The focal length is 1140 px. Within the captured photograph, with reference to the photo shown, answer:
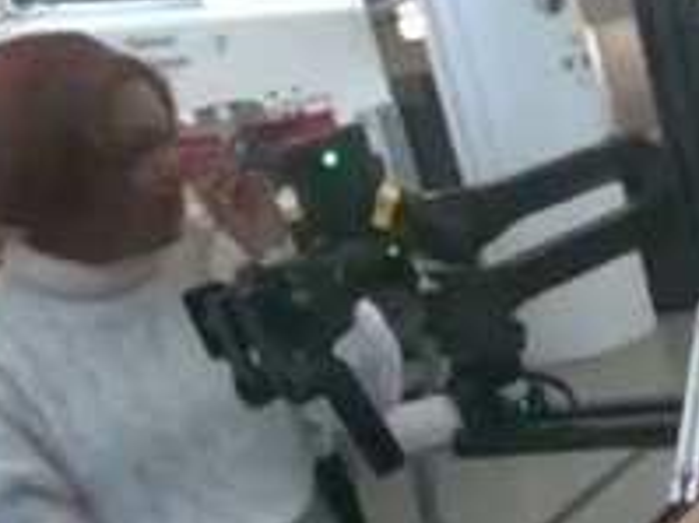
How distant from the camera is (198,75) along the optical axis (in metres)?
4.840

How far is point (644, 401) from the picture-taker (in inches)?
34.90

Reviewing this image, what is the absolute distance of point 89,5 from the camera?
15.754 ft

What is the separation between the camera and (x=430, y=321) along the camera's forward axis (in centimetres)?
95.6

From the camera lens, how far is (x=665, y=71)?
74.8cm
